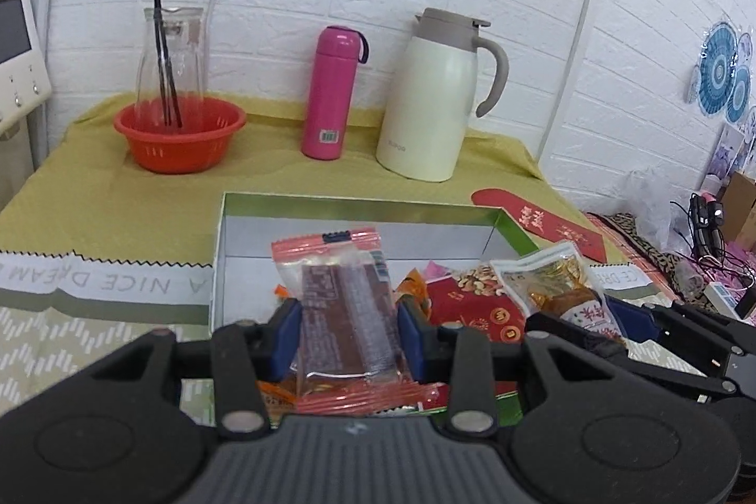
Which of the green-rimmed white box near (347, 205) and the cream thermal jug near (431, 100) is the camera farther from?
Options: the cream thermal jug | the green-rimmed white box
the cream thermal jug
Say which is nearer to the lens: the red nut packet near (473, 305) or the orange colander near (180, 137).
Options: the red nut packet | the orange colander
the red nut packet
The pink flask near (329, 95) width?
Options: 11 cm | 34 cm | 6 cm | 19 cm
6 cm
